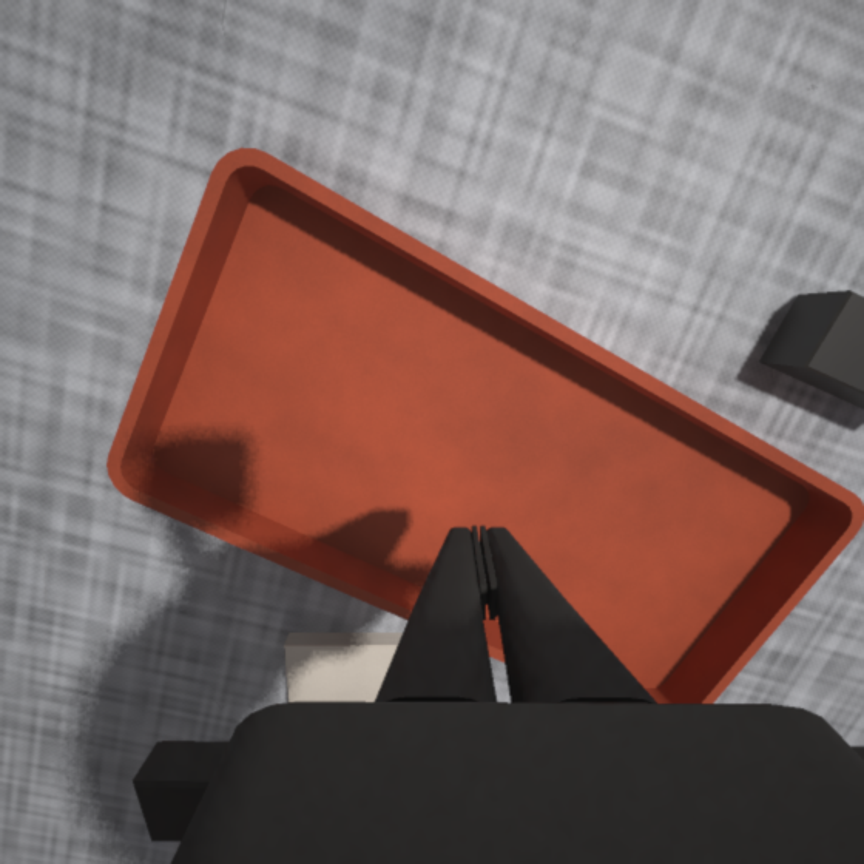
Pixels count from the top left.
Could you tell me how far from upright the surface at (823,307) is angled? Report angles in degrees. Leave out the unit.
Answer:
0
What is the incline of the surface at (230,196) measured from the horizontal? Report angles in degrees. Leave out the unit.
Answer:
90
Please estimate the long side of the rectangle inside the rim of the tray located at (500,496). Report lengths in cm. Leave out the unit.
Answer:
26.4
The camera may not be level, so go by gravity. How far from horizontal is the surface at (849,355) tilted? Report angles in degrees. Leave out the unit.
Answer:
0
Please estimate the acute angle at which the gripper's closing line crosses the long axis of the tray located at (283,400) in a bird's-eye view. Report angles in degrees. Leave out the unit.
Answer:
29
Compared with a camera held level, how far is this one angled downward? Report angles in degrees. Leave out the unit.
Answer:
75
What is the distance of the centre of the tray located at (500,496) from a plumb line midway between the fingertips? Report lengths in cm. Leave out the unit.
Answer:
1.6
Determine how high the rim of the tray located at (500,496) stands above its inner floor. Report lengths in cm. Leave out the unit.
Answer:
1.9
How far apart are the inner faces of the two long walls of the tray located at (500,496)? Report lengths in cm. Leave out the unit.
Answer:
12.2
